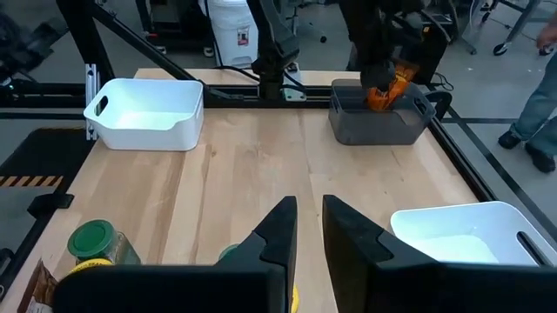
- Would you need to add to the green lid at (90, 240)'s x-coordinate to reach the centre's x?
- Yes.
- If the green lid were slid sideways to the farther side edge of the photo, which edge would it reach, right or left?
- Right.
